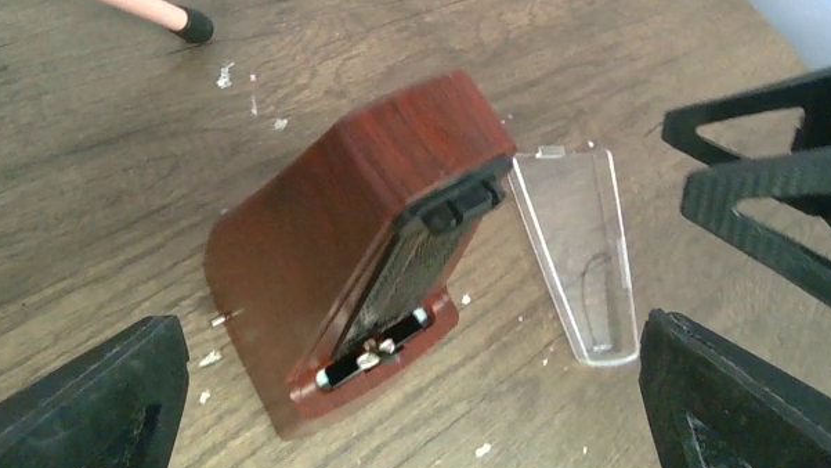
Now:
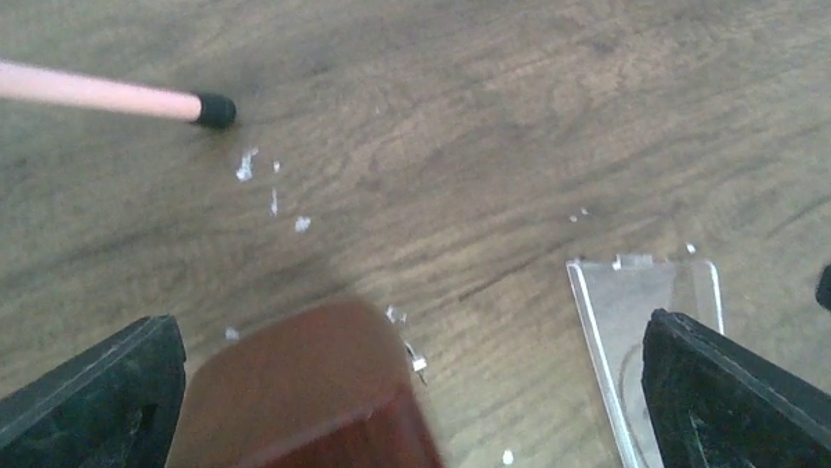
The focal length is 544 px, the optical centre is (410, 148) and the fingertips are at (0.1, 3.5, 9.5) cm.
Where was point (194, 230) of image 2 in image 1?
[183, 129]
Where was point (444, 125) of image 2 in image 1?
[394, 47]
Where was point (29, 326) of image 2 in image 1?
[33, 210]
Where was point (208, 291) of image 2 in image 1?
[201, 179]
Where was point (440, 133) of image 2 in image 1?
[391, 53]
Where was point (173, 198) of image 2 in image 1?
[160, 102]
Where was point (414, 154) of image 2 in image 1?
[370, 69]
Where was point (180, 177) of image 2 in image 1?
[164, 84]
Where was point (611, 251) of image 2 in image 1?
[533, 145]
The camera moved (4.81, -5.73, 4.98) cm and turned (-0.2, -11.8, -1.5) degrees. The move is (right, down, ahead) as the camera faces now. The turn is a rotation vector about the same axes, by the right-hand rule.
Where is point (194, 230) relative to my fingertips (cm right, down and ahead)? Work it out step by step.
Same point in image 1: (183, 129)
Lens distortion: small
Without the rotation = (183, 129) rotated by (0.2, 11.8, 1.5) degrees = (306, 124)
Shift in x = 306 − 194 = 112 px
Pixels from centre = 306 − 410 = -104 px
Depth = (focal length × move right − pixels from centre × move ahead) / shift = (544 × 4.81 − (-104) × 4.98) / 112 = (2616.64 − (-517.92)) / 112 = 3134.56 / 112 = 28.0 cm
Right of the camera = (x − centre x) × depth / focal length = (194 − 410) × 28.0 / 544 = -11.1 cm
Down from the camera = (y − centre y) × depth / focal length = (230 − 148) × 28.0 / 544 = 4.2 cm
Offset = (right, down, depth) − fingertips = (-11.1, 4.2, 28.0) − (0.1, 3.5, 9.5) = (-11.2, 0.7, 18.5) cm
Between the fingers? no
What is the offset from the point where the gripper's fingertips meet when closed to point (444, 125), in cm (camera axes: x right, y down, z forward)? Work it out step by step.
Same point in image 1: (394, 47)
Lens distortion: small
Without the rotation = (394, 47) rotated by (0.2, 11.8, 1.5) degrees = (510, 45)
Shift in y = 45 − 125 = -80 px
Pixels from centre = 45 − 148 = -103 px
Depth = (focal length × move down − pixels from centre × move ahead) / shift = (544 × (-5.73) − (-103) × 4.98) / (-80) = (-3117.12 − (-512.94)) / (-80) = -2604.18 / (-80) = 32.6 cm
Right of the camera = (x − centre x) × depth / focal length = (444 − 410) × 32.6 / 544 = 2.0 cm
Down from the camera = (y − centre y) × depth / focal length = (125 − 148) × 32.6 / 544 = -1.4 cm
Offset = (right, down, depth) − fingertips = (2.0, -1.4, 32.6) − (0.1, 3.5, 9.5) = (1.9, -4.9, 23.1) cm
Between the fingers? no
